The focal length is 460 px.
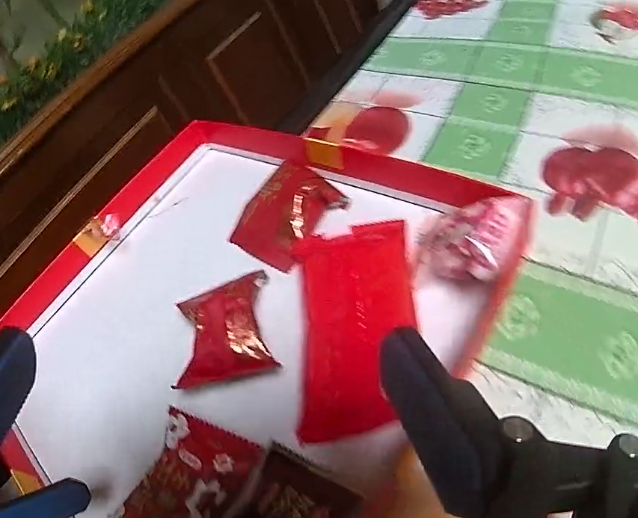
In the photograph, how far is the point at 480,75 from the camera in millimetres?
327

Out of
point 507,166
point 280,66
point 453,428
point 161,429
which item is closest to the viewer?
point 453,428

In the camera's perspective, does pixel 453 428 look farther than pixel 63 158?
No

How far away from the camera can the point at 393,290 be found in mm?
218

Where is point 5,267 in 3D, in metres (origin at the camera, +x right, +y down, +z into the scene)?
(-0.610, 0.031, 0.756)

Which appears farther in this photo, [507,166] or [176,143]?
[176,143]

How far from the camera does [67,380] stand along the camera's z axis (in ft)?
0.835

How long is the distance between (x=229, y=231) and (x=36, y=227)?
70.4 centimetres

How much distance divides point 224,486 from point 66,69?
0.917m

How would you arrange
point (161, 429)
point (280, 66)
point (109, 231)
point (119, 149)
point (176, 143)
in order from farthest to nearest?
1. point (280, 66)
2. point (119, 149)
3. point (176, 143)
4. point (109, 231)
5. point (161, 429)

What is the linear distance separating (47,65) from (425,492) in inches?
37.99

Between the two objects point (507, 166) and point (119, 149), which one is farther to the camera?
point (119, 149)

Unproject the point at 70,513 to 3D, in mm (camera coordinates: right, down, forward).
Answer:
(-103, 121, 164)

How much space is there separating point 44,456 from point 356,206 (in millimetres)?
242

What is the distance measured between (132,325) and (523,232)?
22.8 centimetres

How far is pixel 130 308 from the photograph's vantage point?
0.278 meters

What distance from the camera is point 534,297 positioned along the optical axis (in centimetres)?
21.1

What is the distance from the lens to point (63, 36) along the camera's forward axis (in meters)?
0.777

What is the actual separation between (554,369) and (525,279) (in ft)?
0.166

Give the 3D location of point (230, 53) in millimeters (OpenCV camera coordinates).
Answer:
(-209, -522, 1072)

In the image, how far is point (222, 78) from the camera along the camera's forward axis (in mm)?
1075

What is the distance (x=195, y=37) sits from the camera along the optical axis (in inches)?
38.37

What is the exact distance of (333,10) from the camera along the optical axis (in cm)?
125.3
